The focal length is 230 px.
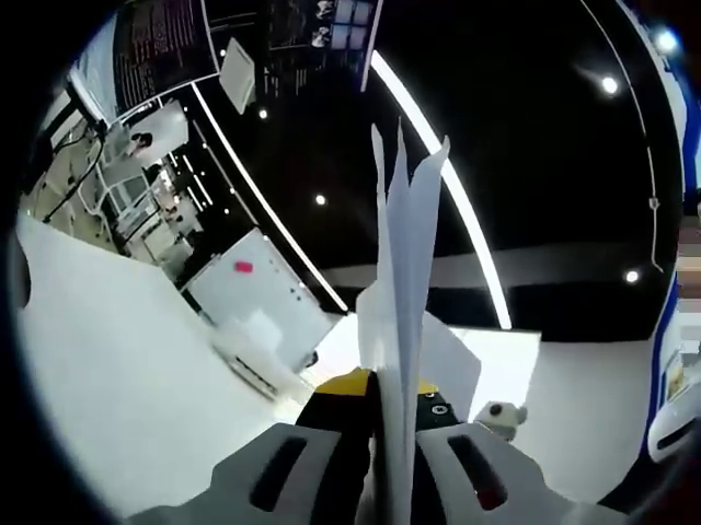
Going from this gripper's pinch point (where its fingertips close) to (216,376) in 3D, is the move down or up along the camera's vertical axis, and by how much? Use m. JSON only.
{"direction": "down", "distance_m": 0.245}

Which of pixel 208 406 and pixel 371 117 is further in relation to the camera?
pixel 371 117

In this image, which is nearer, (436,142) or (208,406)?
(208,406)

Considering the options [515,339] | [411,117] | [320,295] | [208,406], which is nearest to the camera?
[208,406]

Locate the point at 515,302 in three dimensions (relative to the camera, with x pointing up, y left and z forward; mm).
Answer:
(-507, -1871, 2539)

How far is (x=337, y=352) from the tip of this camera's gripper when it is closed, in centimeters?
443.3

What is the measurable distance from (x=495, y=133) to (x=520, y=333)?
8.195 feet

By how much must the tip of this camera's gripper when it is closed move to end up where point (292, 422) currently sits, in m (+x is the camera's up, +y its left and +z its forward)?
(-0.519, 0.276, 0.520)

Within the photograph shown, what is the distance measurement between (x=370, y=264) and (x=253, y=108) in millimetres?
3196

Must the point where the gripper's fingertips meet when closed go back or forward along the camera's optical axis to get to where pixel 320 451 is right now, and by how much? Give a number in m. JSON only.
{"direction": "back", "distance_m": 0.074}

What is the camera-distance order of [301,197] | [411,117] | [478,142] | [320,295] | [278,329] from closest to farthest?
[278,329] < [411,117] < [478,142] < [301,197] < [320,295]

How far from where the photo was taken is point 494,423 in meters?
0.255

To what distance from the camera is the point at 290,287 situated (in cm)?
143.2

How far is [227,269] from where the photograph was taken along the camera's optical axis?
1162 millimetres

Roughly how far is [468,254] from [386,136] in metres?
1.581

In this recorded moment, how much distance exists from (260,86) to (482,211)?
2246 millimetres

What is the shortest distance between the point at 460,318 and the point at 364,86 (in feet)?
11.152

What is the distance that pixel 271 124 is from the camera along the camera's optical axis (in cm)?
275.9

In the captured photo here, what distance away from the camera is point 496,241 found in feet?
7.332

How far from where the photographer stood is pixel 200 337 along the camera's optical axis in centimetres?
62.0

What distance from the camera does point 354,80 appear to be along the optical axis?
538mm

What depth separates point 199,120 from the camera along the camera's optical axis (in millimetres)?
3485

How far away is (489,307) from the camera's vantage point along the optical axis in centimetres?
288.8

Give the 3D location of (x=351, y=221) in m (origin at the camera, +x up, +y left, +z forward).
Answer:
(0.603, 0.286, 3.279)

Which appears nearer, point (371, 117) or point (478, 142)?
point (478, 142)

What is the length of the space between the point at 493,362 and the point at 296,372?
2.369 meters

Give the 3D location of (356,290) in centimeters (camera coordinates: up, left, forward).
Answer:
(-51.8, 27.6, 439.6)
